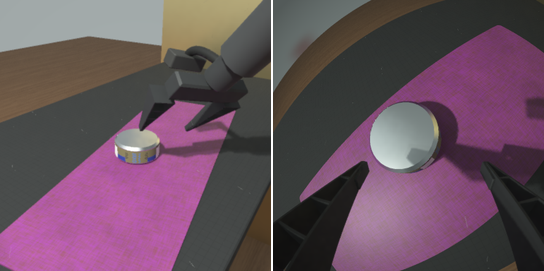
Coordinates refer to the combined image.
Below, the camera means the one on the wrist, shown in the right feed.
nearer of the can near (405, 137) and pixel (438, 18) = The can near (405, 137).
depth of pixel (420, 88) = 7.9 inches.
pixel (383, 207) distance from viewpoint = 6.7 inches.
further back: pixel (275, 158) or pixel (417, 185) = Pixel (275, 158).
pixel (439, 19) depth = 9.7 inches.
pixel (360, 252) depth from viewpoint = 6.4 inches.
